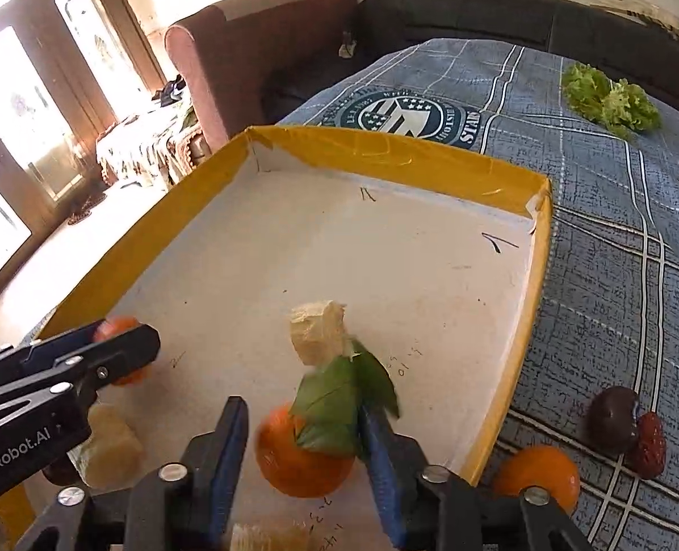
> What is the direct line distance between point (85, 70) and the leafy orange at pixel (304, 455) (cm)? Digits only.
319.8
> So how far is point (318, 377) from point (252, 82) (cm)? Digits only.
133.0
